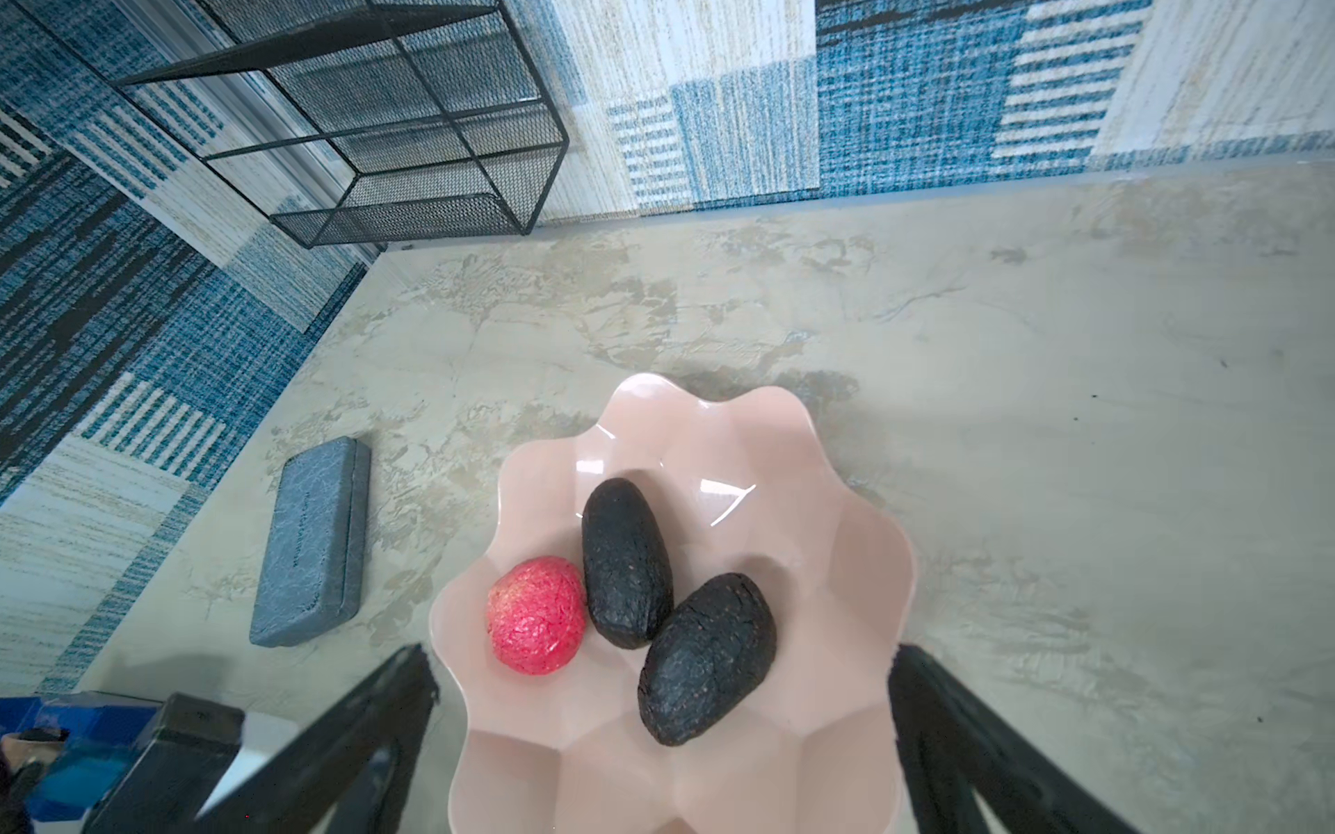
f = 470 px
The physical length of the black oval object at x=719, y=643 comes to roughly eight centimetres.
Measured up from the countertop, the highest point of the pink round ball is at seven centimetres.
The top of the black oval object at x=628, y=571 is five centimetres above the countertop.
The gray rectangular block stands three centimetres high.
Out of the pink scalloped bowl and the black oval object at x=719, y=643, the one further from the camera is the pink scalloped bowl.
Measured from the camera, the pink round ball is twenty-five centimetres away.
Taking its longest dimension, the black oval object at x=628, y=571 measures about nine centimetres.
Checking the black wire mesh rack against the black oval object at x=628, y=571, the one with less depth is the black oval object.
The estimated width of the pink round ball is five centimetres.
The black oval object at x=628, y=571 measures five centimetres across.
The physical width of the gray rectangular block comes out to eight centimetres.
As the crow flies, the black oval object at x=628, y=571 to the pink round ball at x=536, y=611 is five centimetres.
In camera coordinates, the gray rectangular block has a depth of thirty-five centimetres.
